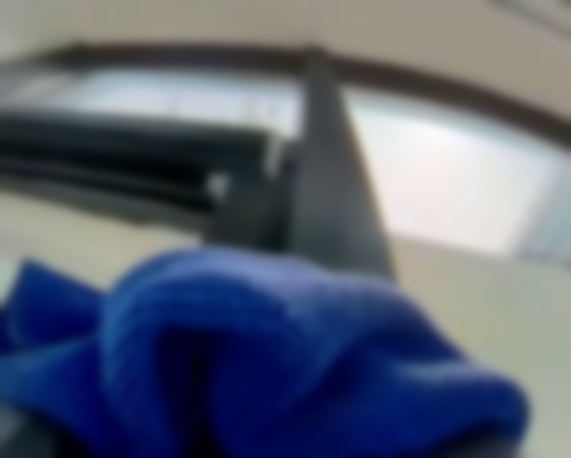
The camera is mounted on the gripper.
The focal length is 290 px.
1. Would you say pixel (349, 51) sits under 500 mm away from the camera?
No.
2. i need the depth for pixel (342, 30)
Around 895 mm.
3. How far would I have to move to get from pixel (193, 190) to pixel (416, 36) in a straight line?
Around 1037 mm.
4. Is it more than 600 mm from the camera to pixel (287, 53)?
Yes.
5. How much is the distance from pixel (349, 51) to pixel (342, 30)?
Around 76 mm.
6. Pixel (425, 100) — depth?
Around 972 mm.
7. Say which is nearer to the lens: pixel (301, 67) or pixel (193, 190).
Pixel (193, 190).
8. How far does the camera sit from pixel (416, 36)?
Around 891 mm.
